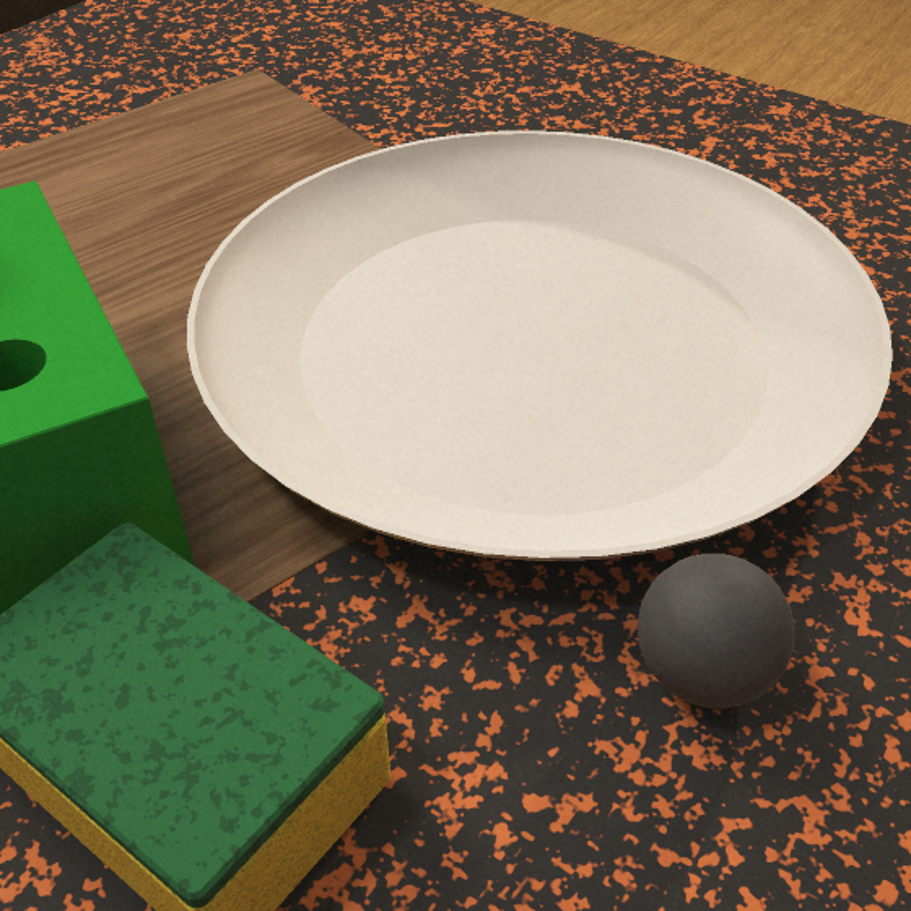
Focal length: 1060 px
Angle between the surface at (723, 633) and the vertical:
51°
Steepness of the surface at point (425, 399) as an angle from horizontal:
0°
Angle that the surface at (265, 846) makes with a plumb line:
0°
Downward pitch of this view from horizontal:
44°
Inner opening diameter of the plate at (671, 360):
23.6 cm
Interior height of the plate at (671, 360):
2.2 cm
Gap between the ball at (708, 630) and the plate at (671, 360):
0.6 cm
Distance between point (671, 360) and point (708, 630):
14.6 cm
